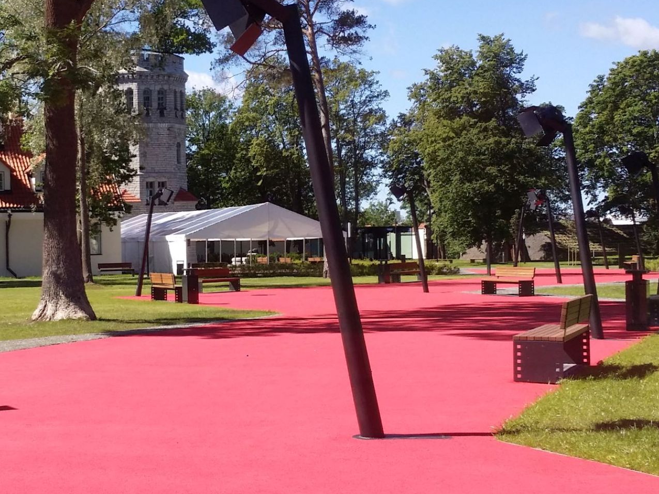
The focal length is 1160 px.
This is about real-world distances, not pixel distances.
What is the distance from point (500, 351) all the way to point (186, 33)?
12.9 meters

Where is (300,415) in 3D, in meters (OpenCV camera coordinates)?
(-0.25, 1.44, 10.00)

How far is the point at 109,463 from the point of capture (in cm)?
770

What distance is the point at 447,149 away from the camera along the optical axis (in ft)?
223

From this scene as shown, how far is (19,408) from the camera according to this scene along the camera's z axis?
1029cm

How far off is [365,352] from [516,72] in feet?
213

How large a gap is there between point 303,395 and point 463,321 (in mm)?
10609

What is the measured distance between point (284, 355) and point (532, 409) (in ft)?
18.3

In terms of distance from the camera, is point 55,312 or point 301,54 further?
point 55,312

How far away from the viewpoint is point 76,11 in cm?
2131

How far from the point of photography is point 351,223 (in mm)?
61797

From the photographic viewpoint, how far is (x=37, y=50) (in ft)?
66.5

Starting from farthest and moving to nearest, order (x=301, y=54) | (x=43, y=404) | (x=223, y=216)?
(x=223, y=216) > (x=43, y=404) > (x=301, y=54)

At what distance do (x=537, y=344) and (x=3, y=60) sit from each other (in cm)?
1279

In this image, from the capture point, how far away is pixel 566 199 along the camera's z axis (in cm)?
7913

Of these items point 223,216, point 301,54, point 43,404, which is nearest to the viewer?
point 301,54

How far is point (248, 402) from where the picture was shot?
10.8m

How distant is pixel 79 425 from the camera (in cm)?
940

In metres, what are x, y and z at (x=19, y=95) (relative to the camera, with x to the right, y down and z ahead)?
(-5.66, -2.79, 20.76)

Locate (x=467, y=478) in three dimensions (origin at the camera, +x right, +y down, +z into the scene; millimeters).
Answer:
(840, 1426, 7314)

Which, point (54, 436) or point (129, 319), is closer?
point (54, 436)

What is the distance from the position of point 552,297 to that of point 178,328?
1296 cm

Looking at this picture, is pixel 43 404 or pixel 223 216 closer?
pixel 43 404
